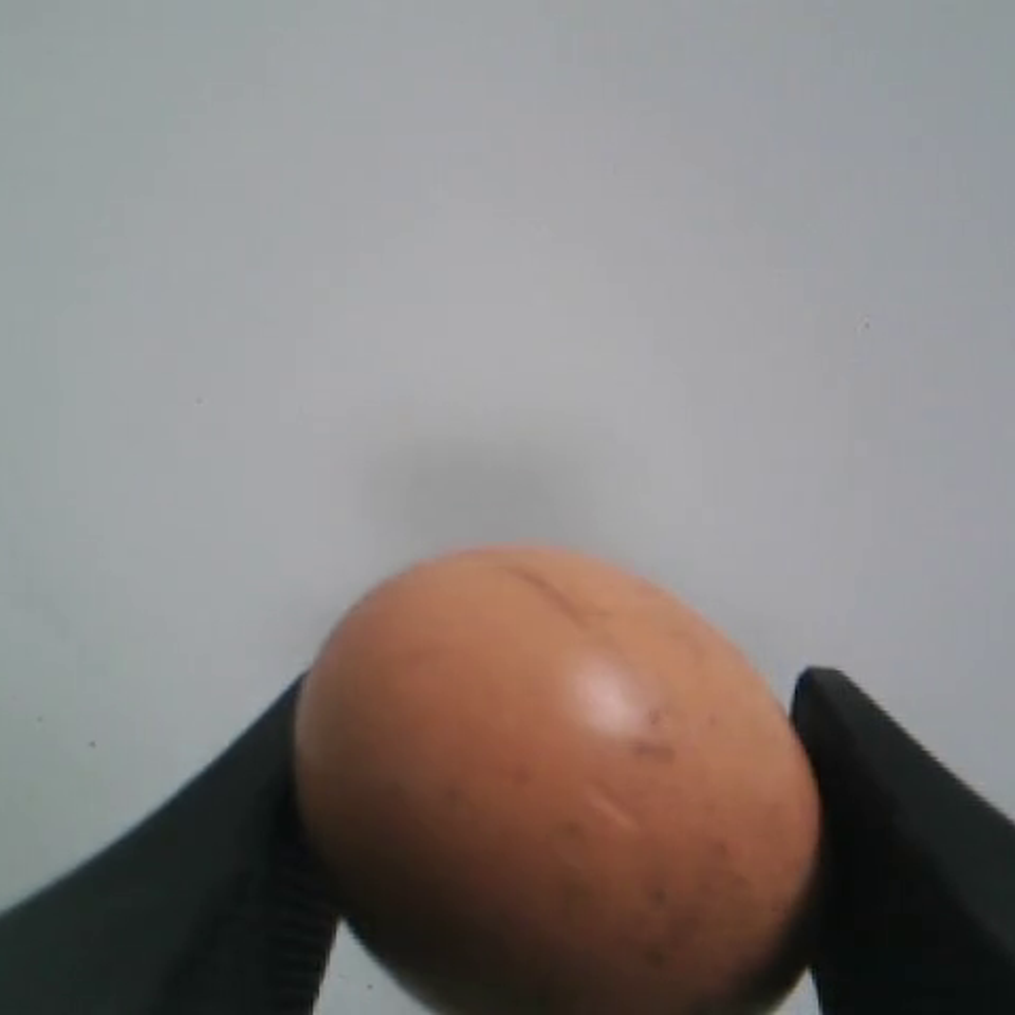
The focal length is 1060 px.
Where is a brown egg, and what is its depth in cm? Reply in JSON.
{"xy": [557, 794], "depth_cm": 8.5}
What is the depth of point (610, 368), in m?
0.325
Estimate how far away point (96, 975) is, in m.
0.066
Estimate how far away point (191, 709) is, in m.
0.379
